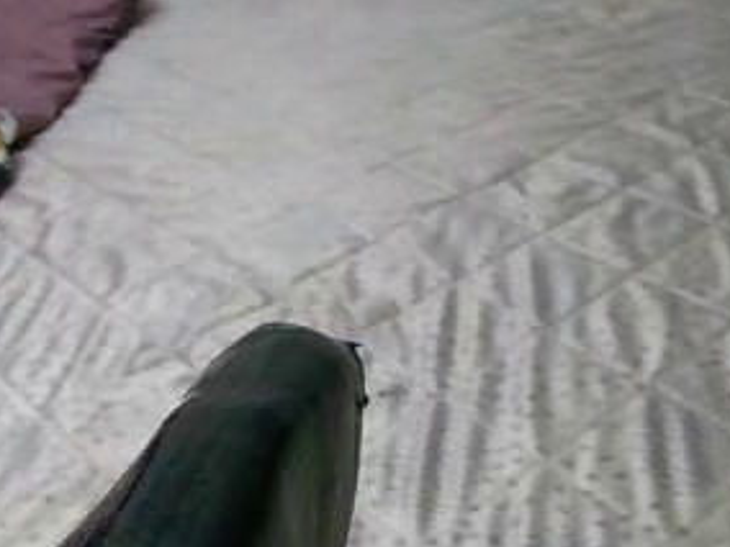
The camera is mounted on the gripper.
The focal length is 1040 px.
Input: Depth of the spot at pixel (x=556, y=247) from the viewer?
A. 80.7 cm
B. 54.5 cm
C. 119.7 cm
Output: A
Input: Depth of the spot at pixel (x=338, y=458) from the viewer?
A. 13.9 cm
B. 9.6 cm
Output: B
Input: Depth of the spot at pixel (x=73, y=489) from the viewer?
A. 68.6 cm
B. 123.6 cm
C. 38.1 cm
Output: A
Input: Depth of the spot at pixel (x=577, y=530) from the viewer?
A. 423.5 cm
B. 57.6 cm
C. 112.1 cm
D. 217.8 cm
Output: B
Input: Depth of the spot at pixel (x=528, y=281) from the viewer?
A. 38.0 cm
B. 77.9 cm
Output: B
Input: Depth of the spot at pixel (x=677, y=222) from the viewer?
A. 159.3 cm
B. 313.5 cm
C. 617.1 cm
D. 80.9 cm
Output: D
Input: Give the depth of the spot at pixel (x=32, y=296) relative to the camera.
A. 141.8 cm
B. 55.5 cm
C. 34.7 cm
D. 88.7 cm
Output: D
